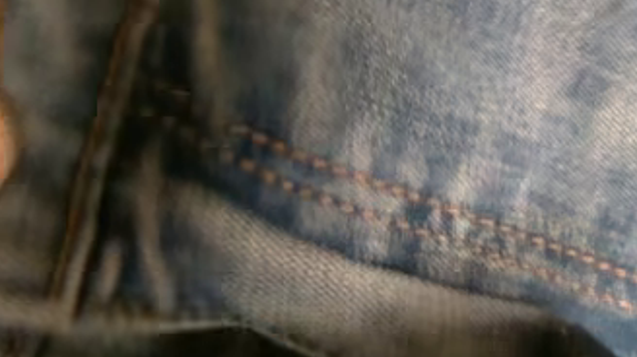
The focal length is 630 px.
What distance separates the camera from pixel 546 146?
0.10 m

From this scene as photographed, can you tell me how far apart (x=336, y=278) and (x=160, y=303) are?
0.03 m

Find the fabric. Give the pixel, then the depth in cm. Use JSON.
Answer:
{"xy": [603, 66], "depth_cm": 9.8}

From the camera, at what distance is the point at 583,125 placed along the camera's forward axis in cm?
9.9

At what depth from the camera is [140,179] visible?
9.9cm

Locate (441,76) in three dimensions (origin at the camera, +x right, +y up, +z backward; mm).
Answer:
(20, 16, -98)

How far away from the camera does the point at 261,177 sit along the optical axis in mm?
98

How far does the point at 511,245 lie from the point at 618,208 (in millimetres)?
20

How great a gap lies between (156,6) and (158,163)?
24 mm

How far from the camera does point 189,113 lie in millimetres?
98

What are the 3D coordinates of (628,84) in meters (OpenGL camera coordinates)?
(0.051, 0.015, -0.098)

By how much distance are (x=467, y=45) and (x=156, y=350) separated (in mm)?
66

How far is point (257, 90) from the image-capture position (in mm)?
98

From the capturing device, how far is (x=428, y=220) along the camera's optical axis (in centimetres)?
9.8

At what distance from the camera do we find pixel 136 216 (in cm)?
9.9
